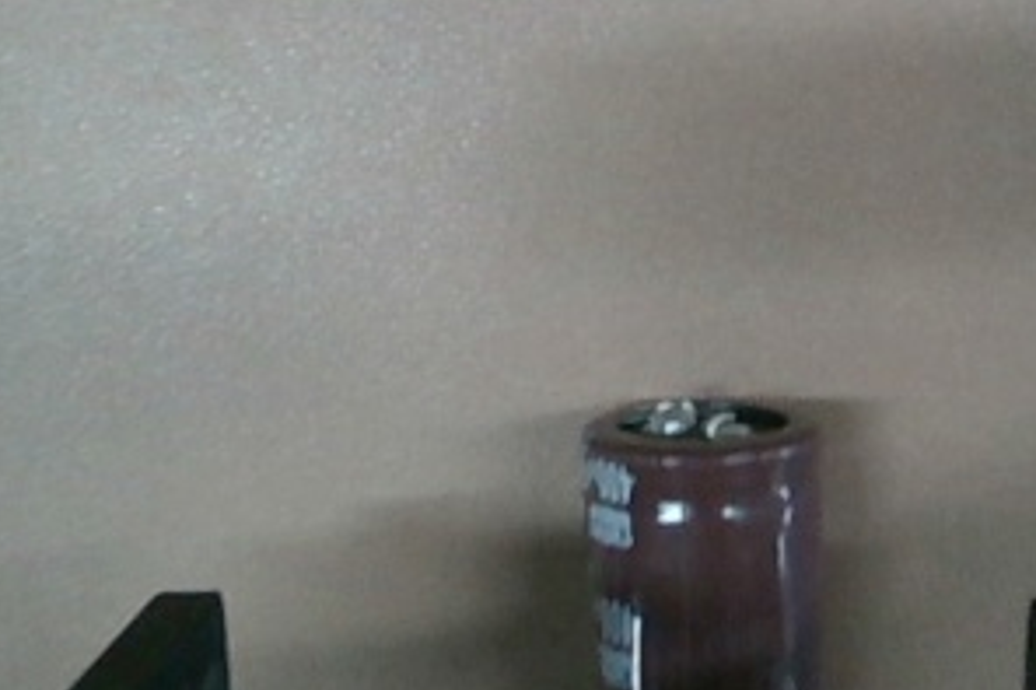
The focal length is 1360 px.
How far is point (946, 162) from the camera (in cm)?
18.1
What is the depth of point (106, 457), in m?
0.184
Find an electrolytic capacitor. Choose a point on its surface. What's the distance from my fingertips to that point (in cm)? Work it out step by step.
Where the fingertips would meet: pixel (626, 671), depth ~ 16.4 cm
Electrolytic capacitor: pixel (705, 492), depth ~ 15.4 cm
Forward = object depth - fingertip depth = 15.4 - 16.4 = -1.0 cm
Right of the fingertips ~ 1.0 cm
Down from the fingertips ~ -2.4 cm
Total distance = sqrt(forward**2 + right**2 + down**2) = sqrt((-1.0)**2 + 1.0**2 + (-2.4)**2) = 2.8 cm
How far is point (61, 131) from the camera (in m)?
0.183
